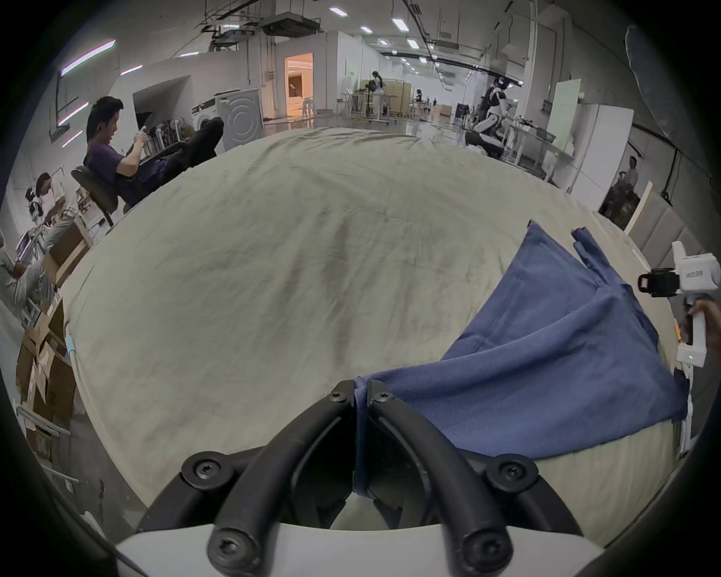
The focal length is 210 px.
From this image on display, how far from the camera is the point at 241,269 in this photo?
203 millimetres

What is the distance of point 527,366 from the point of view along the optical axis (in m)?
0.131

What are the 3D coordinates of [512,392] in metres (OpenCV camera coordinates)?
(0.117, 0.079, 0.126)

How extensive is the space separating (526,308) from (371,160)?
17.10 inches

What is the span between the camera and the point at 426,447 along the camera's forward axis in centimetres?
5.5

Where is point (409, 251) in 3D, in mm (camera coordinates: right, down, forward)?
(54, -42, 229)

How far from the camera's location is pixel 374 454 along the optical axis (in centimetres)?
7.8

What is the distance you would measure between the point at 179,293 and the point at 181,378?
10.0 cm

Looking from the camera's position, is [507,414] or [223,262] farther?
[223,262]

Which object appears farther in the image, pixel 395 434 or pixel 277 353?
pixel 277 353

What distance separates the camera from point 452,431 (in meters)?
0.114

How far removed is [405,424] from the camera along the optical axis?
0.068 m

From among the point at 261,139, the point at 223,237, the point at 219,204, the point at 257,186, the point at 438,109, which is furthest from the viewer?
the point at 438,109

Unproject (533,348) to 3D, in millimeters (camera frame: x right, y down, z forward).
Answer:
(141, 48, 133)

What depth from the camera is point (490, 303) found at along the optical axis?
7.23 inches

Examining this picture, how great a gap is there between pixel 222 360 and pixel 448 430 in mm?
174

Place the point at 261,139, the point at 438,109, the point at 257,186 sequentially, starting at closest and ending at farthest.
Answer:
1. the point at 257,186
2. the point at 261,139
3. the point at 438,109

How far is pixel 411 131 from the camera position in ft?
11.640

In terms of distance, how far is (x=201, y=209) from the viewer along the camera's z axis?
0.944ft

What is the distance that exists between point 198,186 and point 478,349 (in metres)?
0.590

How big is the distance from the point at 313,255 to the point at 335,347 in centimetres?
10.6

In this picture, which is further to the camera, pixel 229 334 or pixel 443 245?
pixel 443 245

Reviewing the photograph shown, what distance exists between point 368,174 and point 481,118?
13.777ft
